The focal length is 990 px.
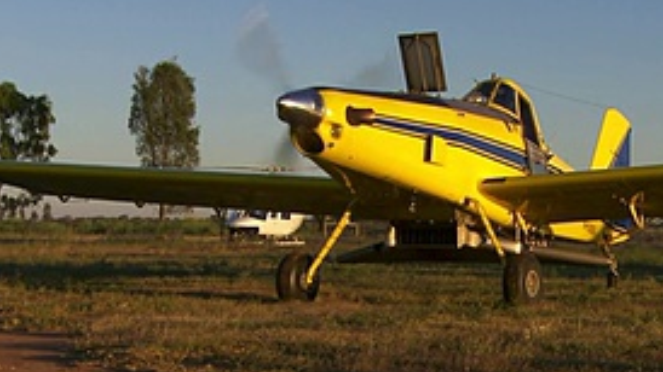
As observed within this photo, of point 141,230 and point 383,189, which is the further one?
point 141,230

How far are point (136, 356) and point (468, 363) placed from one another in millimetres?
2889

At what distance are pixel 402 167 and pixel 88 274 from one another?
869 centimetres

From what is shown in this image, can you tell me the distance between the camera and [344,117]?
41.8 ft

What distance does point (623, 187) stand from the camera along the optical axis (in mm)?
13997

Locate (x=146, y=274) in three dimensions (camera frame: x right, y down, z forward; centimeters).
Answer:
(-346, 170, 1983)

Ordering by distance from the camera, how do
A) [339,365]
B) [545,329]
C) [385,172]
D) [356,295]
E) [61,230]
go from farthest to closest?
[61,230] → [356,295] → [385,172] → [545,329] → [339,365]

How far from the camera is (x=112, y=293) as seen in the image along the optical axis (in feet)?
50.3

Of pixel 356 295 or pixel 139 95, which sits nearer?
pixel 356 295

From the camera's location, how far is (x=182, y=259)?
85.5 ft

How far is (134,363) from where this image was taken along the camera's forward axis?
8.73 meters

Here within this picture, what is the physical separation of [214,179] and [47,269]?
629cm

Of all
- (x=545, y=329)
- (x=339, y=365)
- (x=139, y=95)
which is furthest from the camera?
(x=139, y=95)

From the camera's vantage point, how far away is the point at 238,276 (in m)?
19.4

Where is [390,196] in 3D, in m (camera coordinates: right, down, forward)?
(0.86, 0.16, 14.15)

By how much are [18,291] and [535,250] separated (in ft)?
26.4

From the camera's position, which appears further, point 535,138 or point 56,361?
point 535,138

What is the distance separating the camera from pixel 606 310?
12.8 metres

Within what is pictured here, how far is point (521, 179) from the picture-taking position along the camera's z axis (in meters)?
14.4

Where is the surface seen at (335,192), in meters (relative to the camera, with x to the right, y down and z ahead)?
(0.09, 0.10, 16.11)

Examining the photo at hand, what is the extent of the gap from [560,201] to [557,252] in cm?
173

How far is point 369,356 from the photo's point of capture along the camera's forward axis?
8.65 metres

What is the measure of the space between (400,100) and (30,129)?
5750cm
